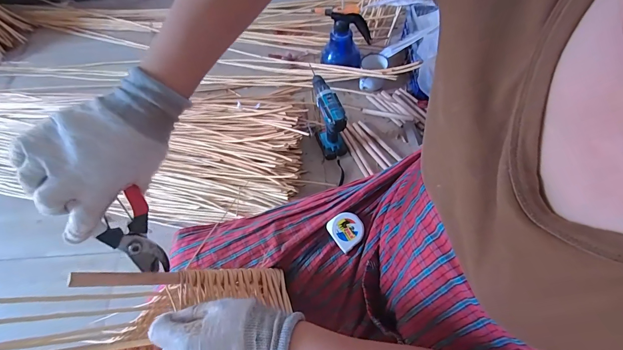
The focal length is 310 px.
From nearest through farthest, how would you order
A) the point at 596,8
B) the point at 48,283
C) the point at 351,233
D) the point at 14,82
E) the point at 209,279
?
the point at 596,8 < the point at 209,279 < the point at 351,233 < the point at 48,283 < the point at 14,82

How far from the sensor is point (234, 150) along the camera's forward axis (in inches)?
35.91

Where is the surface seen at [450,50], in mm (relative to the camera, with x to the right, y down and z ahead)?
(103, -92, 227)

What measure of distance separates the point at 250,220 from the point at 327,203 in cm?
13.5

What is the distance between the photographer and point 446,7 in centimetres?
22.5

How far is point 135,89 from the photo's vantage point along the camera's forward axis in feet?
0.96

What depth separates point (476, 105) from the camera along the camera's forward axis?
0.737ft

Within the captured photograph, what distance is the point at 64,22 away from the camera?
4.110 ft

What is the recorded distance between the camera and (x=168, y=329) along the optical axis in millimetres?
293

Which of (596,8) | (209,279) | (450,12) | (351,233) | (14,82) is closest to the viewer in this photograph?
(596,8)

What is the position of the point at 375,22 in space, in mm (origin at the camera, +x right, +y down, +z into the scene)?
(250, -597, 1203)

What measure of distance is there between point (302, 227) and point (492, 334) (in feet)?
0.92

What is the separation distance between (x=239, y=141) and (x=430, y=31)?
688mm

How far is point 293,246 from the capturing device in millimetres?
483

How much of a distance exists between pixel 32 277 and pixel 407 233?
3.291 feet

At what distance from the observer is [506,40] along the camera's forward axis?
0.20m

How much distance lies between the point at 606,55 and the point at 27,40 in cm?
172.4

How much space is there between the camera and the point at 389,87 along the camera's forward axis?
3.554ft

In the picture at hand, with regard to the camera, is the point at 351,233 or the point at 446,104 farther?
the point at 351,233

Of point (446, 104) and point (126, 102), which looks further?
point (126, 102)

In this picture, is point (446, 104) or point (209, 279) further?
point (209, 279)

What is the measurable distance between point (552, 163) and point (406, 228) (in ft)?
0.71

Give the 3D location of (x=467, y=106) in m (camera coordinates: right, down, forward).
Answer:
(0.116, -0.052, 0.229)
